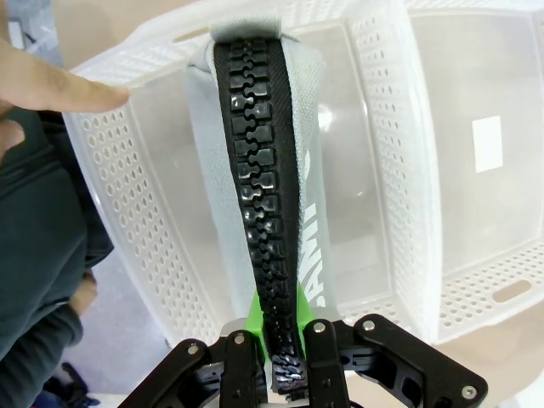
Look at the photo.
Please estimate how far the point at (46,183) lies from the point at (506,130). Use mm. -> 463 millimeters
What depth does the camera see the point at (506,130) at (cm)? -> 23.1 centimeters
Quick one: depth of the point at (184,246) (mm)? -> 273 millimeters
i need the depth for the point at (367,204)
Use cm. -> 26.0 centimeters
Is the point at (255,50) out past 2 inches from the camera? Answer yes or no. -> yes
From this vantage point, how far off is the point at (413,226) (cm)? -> 21.3 centimeters
